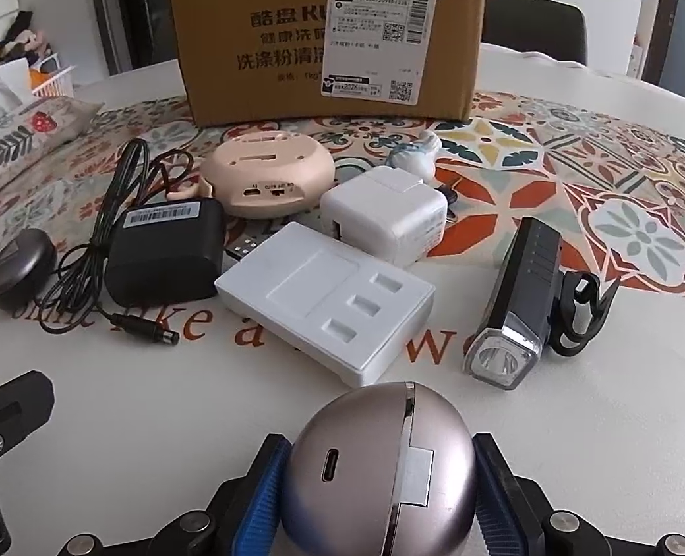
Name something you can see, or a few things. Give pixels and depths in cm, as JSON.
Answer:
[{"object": "white charger cube", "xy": [383, 212], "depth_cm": 16.6}, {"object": "black bike light", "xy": [518, 307], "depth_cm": 12.4}, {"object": "white table", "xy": [670, 479], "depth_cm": 9.7}, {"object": "silver egg-shaped case", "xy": [360, 499], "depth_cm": 8.2}, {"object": "white flat dock", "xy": [327, 307], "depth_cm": 14.5}]

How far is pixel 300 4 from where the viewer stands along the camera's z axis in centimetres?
24.5

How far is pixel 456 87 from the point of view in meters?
0.281

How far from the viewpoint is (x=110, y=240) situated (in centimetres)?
18.5

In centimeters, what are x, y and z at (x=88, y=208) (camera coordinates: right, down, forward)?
(-19.0, -5.9, 25.9)

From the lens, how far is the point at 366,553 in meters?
0.074

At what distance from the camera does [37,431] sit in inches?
5.17

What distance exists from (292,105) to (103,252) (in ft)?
0.634

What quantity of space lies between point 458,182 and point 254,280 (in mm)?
141

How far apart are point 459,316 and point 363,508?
0.097 metres

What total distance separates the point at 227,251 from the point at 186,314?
4.1 cm

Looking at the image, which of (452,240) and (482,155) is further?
(482,155)

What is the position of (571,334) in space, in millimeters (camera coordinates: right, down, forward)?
(83, 18, 130)

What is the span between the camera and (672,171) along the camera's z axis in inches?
10.55

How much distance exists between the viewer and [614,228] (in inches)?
7.92

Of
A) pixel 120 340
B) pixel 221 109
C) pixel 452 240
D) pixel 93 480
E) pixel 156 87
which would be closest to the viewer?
pixel 93 480

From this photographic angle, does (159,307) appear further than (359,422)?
Yes

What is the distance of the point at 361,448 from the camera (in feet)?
0.299
